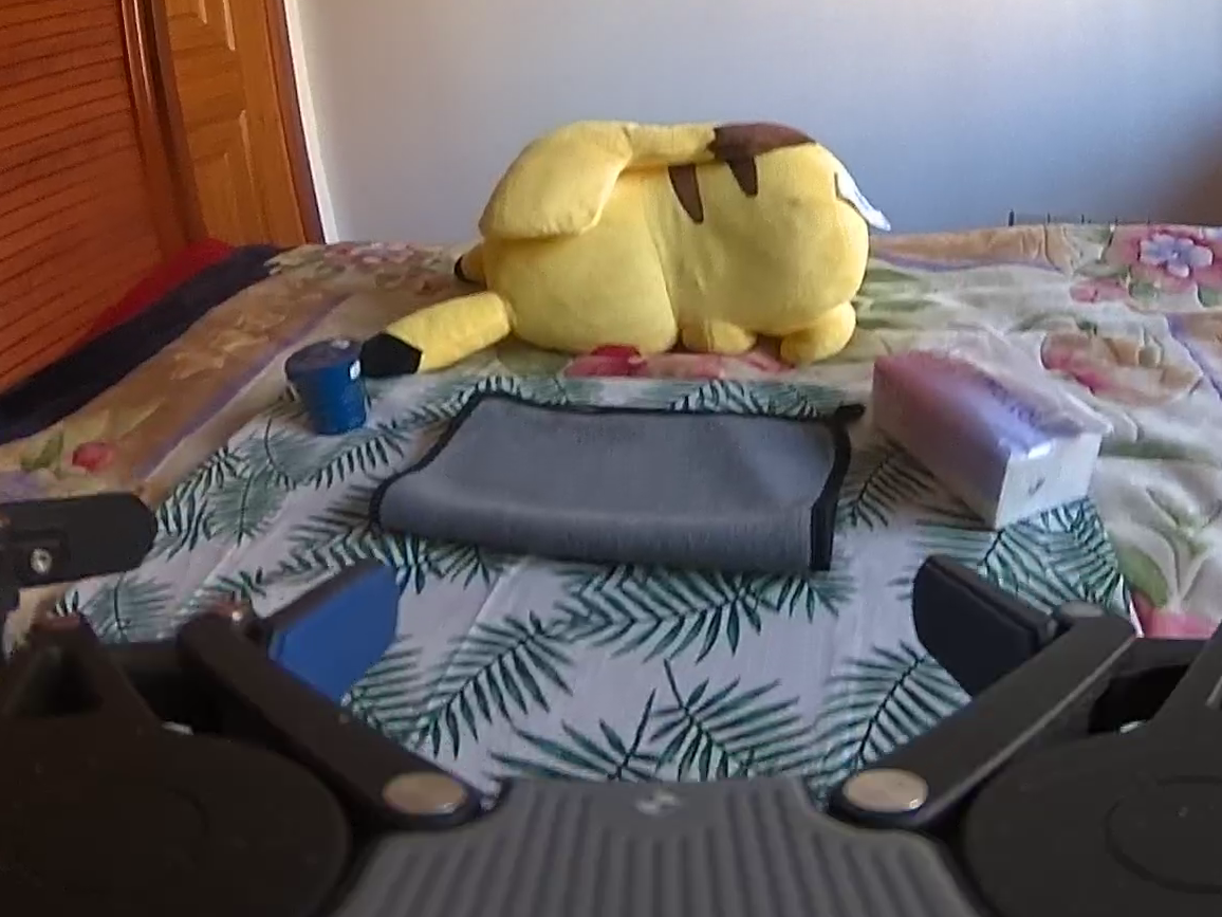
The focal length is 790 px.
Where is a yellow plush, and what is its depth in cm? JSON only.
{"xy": [646, 237], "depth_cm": 73.5}
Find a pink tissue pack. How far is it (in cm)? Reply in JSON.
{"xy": [1004, 437], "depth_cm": 43.7}
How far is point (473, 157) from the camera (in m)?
1.857
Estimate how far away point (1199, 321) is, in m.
0.712
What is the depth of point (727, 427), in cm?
56.5
